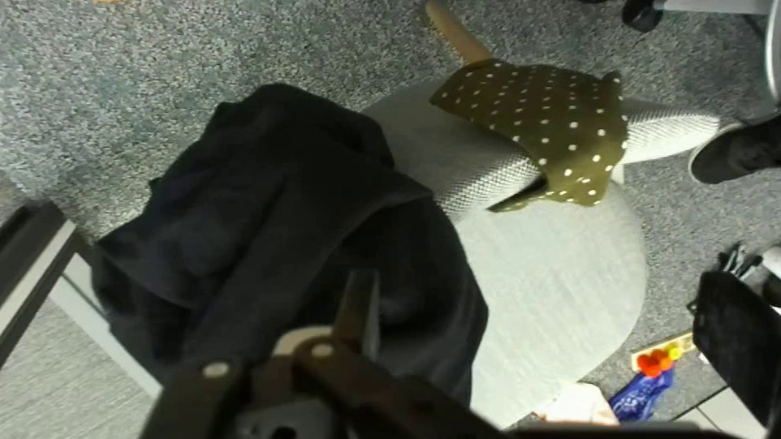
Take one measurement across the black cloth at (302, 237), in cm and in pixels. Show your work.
Actual span ≈ 17.1 cm
Endpoints: (124, 224), (462, 250)
Apparent span = sqrt((462 - 124)^2 + (250 - 224)^2) = 339 px
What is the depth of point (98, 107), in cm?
101.7
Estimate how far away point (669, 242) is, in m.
1.415
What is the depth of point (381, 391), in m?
0.096
